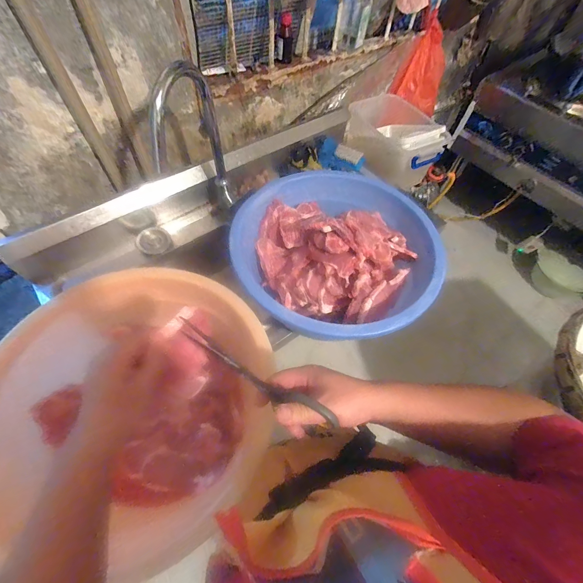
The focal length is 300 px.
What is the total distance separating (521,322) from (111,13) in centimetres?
210.4

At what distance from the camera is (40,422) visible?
17.79 inches

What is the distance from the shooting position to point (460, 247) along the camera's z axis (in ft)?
6.583

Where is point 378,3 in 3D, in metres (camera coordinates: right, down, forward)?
(0.250, -0.828, 0.853)

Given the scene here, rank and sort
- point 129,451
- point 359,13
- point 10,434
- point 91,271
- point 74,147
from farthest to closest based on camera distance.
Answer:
point 359,13
point 91,271
point 74,147
point 129,451
point 10,434

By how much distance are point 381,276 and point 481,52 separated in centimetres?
133.0

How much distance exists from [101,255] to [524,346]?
2.021m

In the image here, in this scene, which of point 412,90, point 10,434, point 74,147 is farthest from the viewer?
point 412,90

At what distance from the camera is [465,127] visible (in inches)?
61.20

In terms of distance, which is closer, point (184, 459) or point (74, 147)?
point (184, 459)

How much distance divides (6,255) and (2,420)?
358mm

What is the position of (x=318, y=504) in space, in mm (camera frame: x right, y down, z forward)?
(25, 201, 280)

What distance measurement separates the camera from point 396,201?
662 millimetres

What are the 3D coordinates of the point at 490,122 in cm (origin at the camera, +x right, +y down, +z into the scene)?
(96.6, -82.0, 143.8)

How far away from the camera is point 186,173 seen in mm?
780

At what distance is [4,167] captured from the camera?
61.0 centimetres

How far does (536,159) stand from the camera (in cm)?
138.8

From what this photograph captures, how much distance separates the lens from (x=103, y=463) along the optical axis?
1.552 feet

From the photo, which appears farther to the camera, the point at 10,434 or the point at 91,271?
the point at 91,271

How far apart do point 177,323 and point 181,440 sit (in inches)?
11.61

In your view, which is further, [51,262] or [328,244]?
[51,262]

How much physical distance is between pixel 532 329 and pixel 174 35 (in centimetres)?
203.8

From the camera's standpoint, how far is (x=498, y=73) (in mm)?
1313
